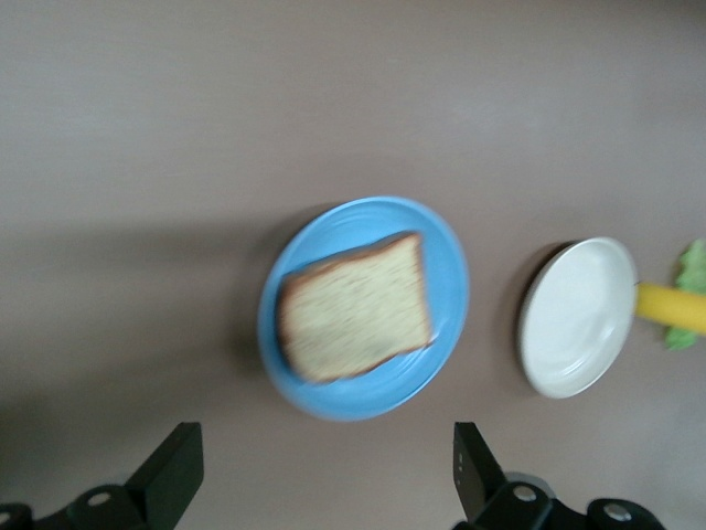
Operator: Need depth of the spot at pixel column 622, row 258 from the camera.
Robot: About 20.5in.
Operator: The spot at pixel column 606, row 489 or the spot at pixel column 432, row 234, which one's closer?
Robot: The spot at pixel column 432, row 234.
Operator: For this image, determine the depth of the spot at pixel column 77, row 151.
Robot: About 10.6in.
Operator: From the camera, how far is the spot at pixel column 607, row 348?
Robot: About 22.0in.
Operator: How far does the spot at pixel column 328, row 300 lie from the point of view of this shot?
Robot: About 13.5in.
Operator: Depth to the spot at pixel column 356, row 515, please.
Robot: About 17.5in.
